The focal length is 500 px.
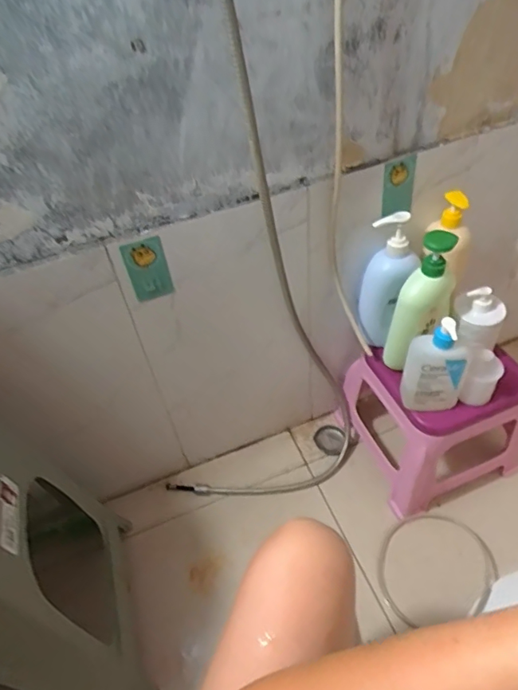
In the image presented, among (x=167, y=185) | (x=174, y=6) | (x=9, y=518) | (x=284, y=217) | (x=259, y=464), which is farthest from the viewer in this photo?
(x=259, y=464)

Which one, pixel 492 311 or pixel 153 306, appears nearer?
pixel 153 306

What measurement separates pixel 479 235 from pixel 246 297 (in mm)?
490

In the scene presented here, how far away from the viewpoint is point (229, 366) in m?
0.96

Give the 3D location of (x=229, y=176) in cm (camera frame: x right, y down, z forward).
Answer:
(-4.2, -23.6, 69.4)

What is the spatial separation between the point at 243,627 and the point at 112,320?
18.89 inches

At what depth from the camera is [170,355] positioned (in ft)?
2.86

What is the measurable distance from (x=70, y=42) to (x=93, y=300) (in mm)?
335

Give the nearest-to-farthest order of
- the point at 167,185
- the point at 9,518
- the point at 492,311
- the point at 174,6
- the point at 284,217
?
the point at 174,6 < the point at 9,518 < the point at 167,185 < the point at 284,217 < the point at 492,311

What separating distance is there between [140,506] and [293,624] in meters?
0.68

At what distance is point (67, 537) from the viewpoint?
100.9 centimetres

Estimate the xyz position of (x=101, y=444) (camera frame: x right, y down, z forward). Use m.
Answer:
(-0.296, 0.187, 0.935)

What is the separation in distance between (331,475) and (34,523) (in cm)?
61.6

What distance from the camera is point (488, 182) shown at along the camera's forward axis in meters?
0.88

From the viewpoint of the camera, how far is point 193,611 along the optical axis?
3.134 feet

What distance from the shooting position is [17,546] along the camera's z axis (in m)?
0.59

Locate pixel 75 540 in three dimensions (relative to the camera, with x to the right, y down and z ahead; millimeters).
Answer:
(-373, 397, 1007)

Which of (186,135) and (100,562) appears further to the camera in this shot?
(100,562)

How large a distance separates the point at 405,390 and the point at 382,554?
35.1 cm

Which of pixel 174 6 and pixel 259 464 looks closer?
pixel 174 6

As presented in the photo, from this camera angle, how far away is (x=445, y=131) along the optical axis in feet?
2.56

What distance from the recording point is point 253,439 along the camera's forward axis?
115.7 cm

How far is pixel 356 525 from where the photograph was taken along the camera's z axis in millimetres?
1018
